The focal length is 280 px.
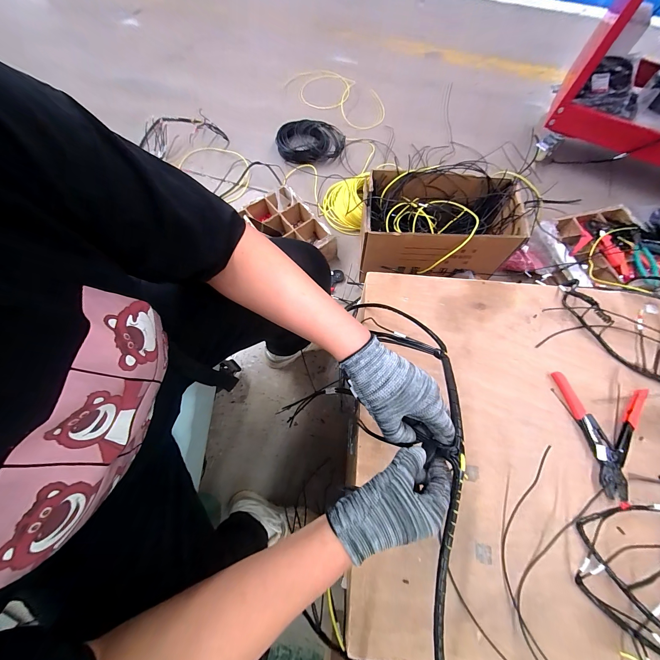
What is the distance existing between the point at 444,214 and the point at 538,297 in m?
0.369

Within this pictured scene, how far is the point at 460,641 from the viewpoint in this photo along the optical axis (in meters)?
0.387

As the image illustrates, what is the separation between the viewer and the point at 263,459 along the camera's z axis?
74.5cm

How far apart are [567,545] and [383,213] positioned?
0.783m

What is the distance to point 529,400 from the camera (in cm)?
49.4

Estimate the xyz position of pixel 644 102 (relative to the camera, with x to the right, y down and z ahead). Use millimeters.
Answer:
(1042, -753, 928)

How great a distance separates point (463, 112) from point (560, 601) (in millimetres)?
1550

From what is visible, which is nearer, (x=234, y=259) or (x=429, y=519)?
(x=429, y=519)

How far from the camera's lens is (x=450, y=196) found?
0.792 m

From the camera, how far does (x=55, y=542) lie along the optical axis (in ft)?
0.612

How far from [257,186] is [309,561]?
1114 millimetres

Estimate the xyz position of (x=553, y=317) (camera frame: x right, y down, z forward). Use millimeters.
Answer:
(434, -24, 544)

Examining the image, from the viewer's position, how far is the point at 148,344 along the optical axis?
23.5 cm

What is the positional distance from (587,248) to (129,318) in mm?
1154

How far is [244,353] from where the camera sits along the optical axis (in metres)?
0.825

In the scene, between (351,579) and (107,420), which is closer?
(107,420)

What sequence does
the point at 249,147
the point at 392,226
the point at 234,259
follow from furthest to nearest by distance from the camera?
the point at 249,147 → the point at 392,226 → the point at 234,259

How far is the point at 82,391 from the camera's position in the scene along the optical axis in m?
0.191

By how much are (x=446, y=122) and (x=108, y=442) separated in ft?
5.043

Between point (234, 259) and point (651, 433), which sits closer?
point (234, 259)

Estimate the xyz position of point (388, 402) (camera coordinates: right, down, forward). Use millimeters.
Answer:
(59, 74, 283)

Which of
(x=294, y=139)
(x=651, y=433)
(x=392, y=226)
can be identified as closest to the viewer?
(x=651, y=433)

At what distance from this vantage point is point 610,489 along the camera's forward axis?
434 millimetres
